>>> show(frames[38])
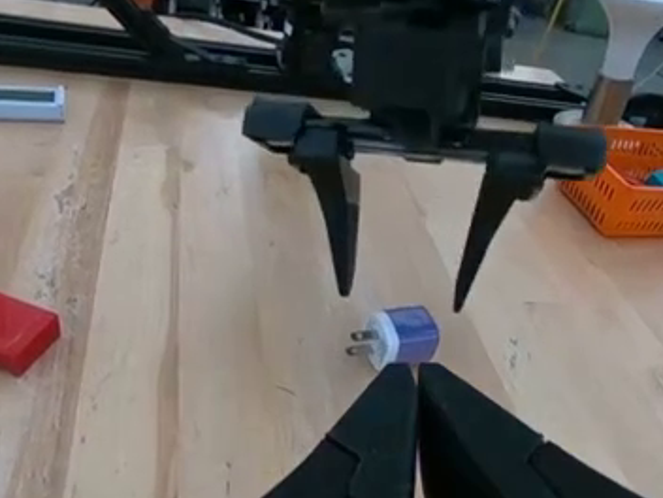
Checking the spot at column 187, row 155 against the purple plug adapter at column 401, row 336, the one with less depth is the purple plug adapter at column 401, row 336.
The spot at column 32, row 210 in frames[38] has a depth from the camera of 40.9 centimeters.
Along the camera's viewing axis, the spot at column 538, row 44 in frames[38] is 366.0 centimeters out.
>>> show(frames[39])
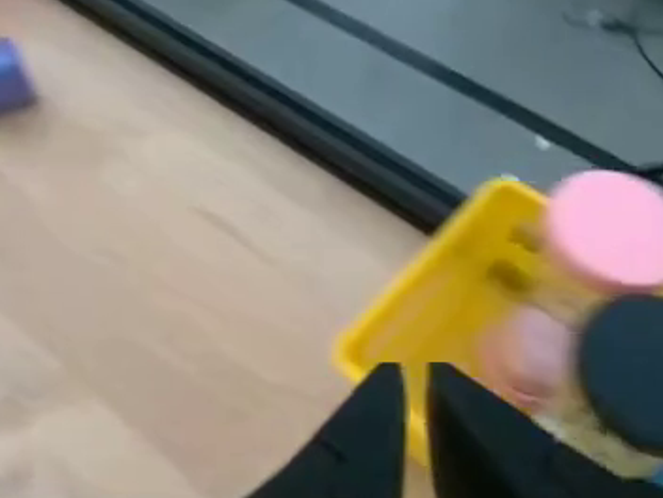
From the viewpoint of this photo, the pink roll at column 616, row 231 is 18.0 centimeters away.
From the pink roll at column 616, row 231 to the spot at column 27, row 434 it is 22.5 centimeters.
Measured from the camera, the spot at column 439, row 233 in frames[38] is 47.9 centimeters away.
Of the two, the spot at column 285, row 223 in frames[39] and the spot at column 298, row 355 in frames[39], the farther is the spot at column 285, row 223 in frames[39].
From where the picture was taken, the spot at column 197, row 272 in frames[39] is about 28.6 centimeters away.
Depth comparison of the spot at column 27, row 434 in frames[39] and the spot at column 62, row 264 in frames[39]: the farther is the spot at column 62, row 264 in frames[39].
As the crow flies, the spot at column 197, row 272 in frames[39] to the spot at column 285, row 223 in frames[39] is 5.0 centimeters.
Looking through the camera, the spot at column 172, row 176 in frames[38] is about 47.2 centimeters away.
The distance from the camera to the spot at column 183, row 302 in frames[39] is 27.5 centimeters.
